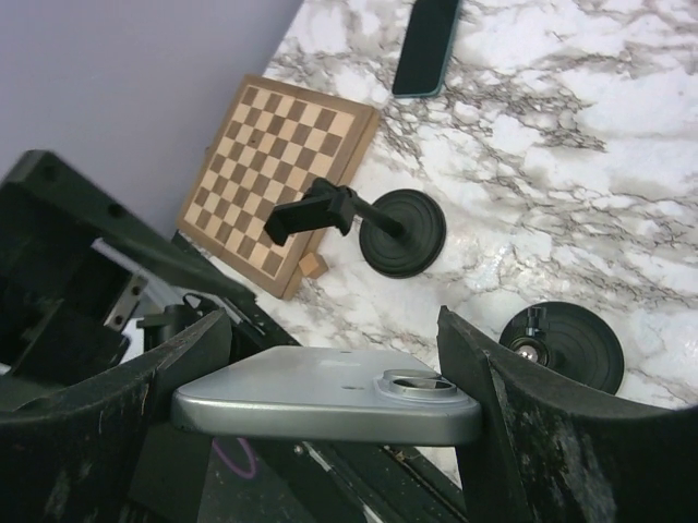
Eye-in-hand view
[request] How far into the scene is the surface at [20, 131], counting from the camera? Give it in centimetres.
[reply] 57.0 cm
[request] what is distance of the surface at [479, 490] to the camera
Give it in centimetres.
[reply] 10.0 cm
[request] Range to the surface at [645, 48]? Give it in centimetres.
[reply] 43.7 cm
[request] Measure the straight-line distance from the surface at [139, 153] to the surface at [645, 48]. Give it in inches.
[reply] 27.6 in
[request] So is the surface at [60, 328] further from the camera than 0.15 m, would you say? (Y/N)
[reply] Y
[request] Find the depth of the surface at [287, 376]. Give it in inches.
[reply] 4.7 in
